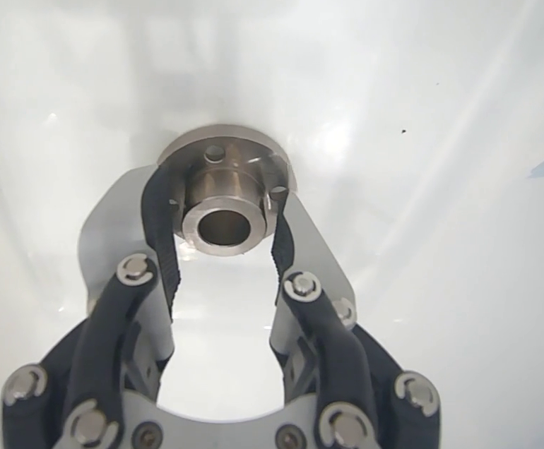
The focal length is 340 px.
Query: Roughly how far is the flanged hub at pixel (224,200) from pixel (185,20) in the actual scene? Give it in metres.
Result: 0.059 m
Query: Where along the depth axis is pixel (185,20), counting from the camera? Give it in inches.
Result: 3.6 in
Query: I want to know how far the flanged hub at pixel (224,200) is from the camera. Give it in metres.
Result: 0.119 m
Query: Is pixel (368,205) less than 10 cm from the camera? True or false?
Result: false
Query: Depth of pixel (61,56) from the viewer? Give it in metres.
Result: 0.091 m
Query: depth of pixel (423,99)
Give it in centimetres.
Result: 11.9 cm
